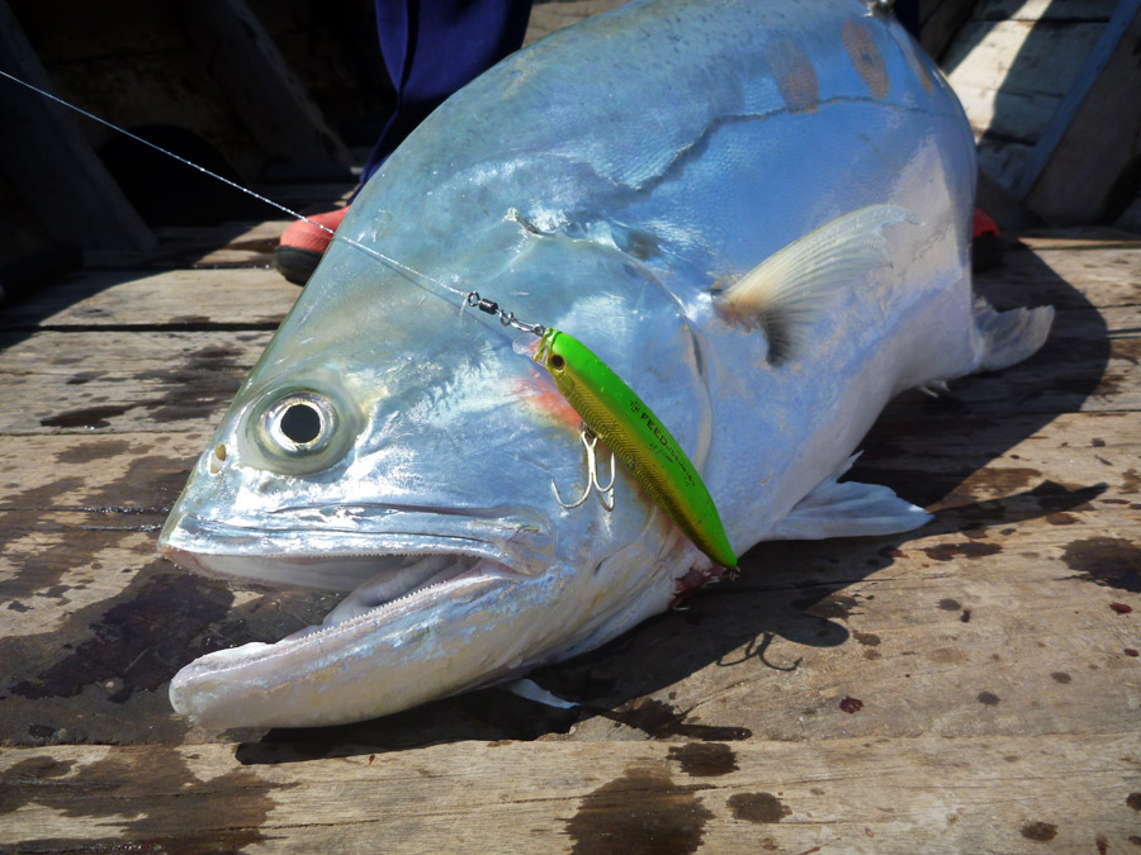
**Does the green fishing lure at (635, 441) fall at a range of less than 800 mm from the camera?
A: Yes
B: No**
A

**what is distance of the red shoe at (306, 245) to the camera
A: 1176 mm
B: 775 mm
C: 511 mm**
A

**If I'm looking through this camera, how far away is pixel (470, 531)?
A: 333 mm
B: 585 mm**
B

